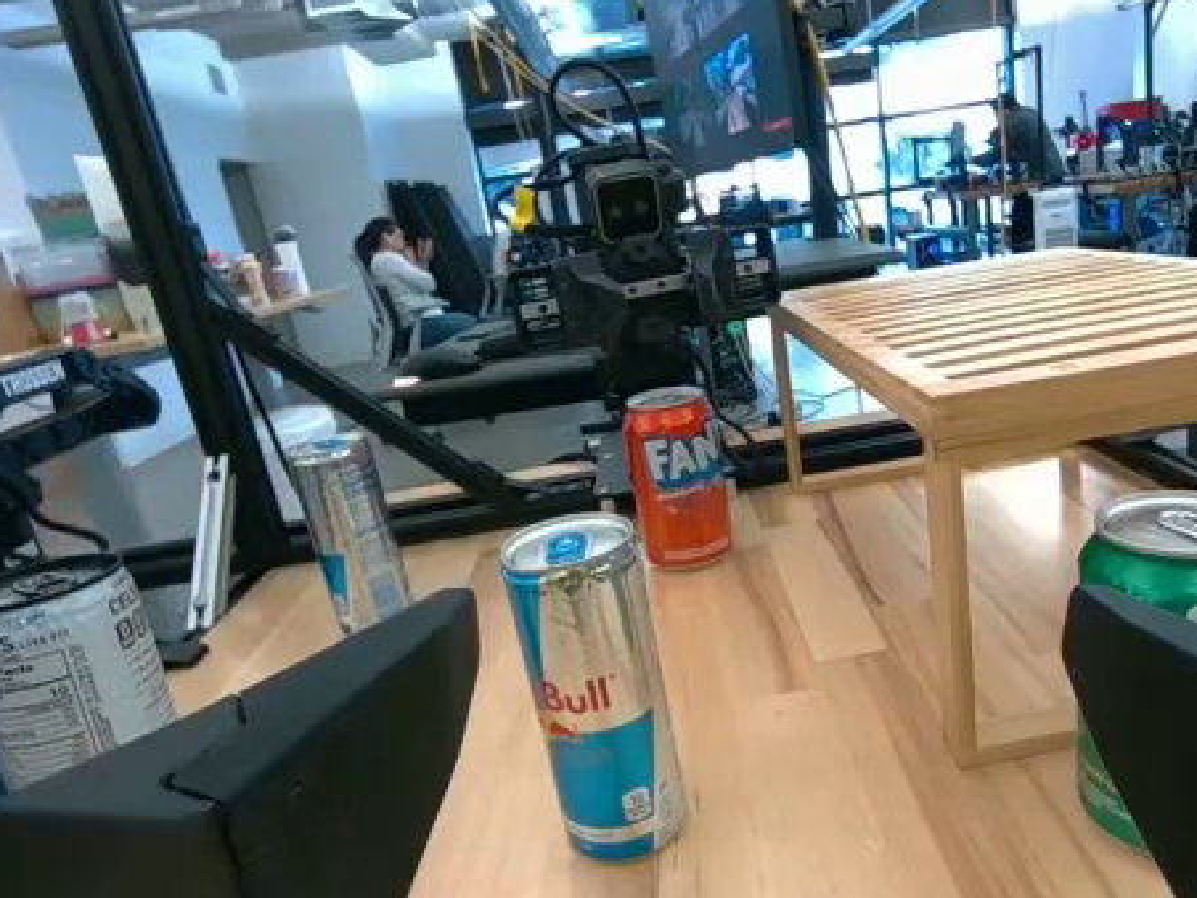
- To pick up the red can at <673, 462>, how wide is it across? Report lengths in inches. Tell me briefly.
- Roughly 2.4in.
- Length of the red can at <673, 462> (longest side)? Report lengths in inches. Tell me briefly.
- Maybe 4.9in.
- Guess how far the silver can at <332, 464> is from the lens. Report lengths in inches. Tell me briefly.
- 21.6in, roughly.
- Which is nearer to us in this shot, the red can at <673, 462> or the green can at <1179, 549>? Tell me briefly.
- Closer: the green can
